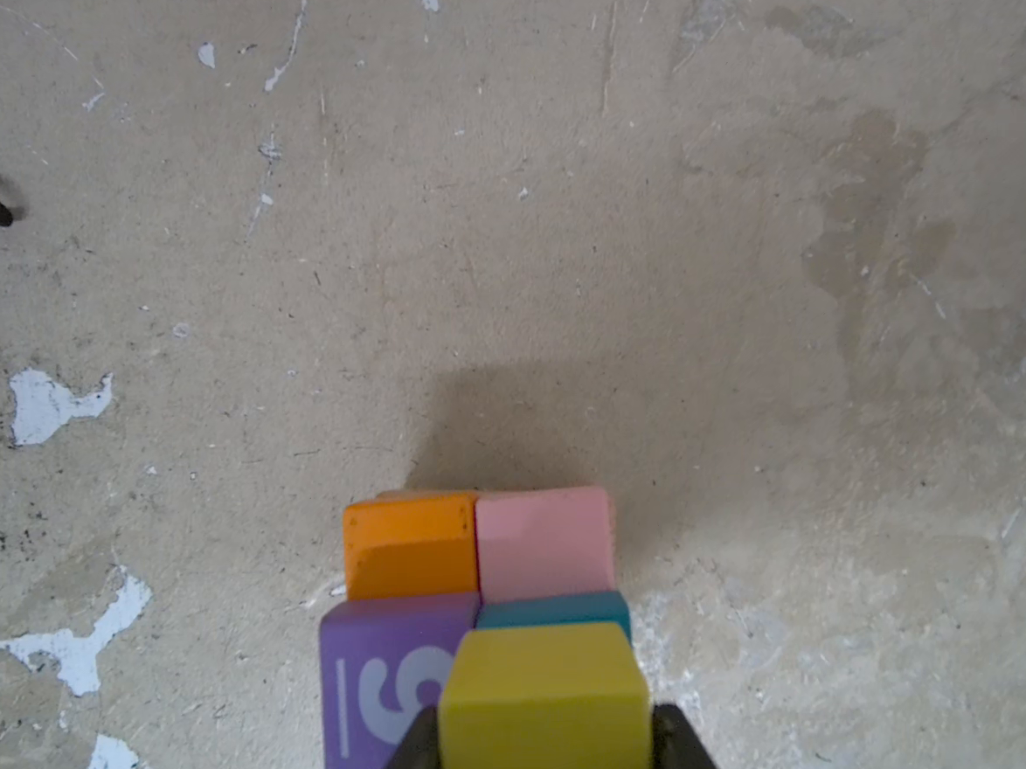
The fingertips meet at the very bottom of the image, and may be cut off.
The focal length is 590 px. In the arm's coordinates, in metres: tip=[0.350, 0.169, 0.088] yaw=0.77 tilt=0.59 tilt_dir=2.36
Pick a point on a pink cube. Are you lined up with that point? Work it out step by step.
Pink cube: at (550, 532)
Where the gripper would land: (539, 744)
Offset right in the picture ~ 0.002 m
Offset up in the picture ~ 0.029 m
Picture right, in the arm's axes = (cos(yaw), sin(yaw)) = (cos(0.77), sin(0.77)) = (0.718, 0.696)
Picture up, in the arm's axes = (-sin(yaw), cos(yaw)) = (-0.696, 0.718)
Move = offset right * picture right + offset up * picture up = 0.002 * (0.718, 0.696) + 0.029 * (-0.696, 0.718) = (-0.019, 0.022) m
Goal = tip + move = (0.350, 0.169) + (-0.019, 0.022) = (0.331, 0.191) m
Distance to move = sqrt((-0.019)**2 + 0.022**2) = 0.029 m
Lined up (within 0.02 m)? 0.029 >= 0.02, so no
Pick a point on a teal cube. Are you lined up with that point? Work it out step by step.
Teal cube: at (553, 608)
Where the gripper would land: (539, 744)
Offset right in the picture ~ 0.003 m
Offset up in the picture ~ 0.016 m
Picture right, in the arm's axes = (cos(yaw), sin(yaw)) = (cos(0.77), sin(0.77)) = (0.718, 0.696)
Picture up, in the arm's axes = (-sin(yaw), cos(yaw)) = (-0.696, 0.718)
Move = offset right * picture right + offset up * picture up = 0.003 * (0.718, 0.696) + 0.016 * (-0.696, 0.718) = (-0.009, 0.014) m
Goal = tip + move = (0.350, 0.169) + (-0.009, 0.014) = (0.341, 0.183) m
Distance to move = sqrt((-0.009)**2 + 0.014**2) = 0.017 m
Lined up (within 0.02 m)? 0.017 < 0.02, so yes
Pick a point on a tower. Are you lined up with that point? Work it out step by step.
Tower: at (508, 571)
Where the gripper would land: (539, 744)
Offset right in the picture ~ -0.007 m
Offset up in the picture ~ 0.022 m
Picture right, in the arm's axes = (cos(yaw), sin(yaw)) = (cos(0.77), sin(0.77)) = (0.718, 0.696)
Picture up, in the arm's axes = (-sin(yaw), cos(yaw)) = (-0.696, 0.718)
Move = offset right * picture right + offset up * picture up = -0.007 * (0.718, 0.696) + 0.022 * (-0.696, 0.718) = (-0.020, 0.011) m
Goal = tip + move = (0.350, 0.169) + (-0.020, 0.011) = (0.330, 0.180) m
Distance to move = sqrt((-0.020)**2 + 0.011**2) = 0.023 m
Lined up (within 0.02 m)? 0.023 >= 0.02, so no
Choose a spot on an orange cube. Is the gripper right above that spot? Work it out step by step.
Orange cube: at (407, 557)
Where the gripper would land: (539, 744)
Offset right in the picture ~ -0.029 m
Offset up in the picture ~ 0.024 m
Picture right, in the arm's axes = (cos(yaw), sin(yaw)) = (cos(0.77), sin(0.77)) = (0.718, 0.696)
Picture up, in the arm's axes = (-sin(yaw), cos(yaw)) = (-0.696, 0.718)
Move = offset right * picture right + offset up * picture up = -0.029 * (0.718, 0.696) + 0.024 * (-0.696, 0.718) = (-0.038, -0.003) m
Goal = tip + move = (0.350, 0.169) + (-0.038, -0.003) = (0.312, 0.166) m
Distance to move = sqrt((-0.038)**2 + (-0.003)**2) = 0.038 m
Lined up (within 0.02 m)? 0.038 >= 0.02, so no
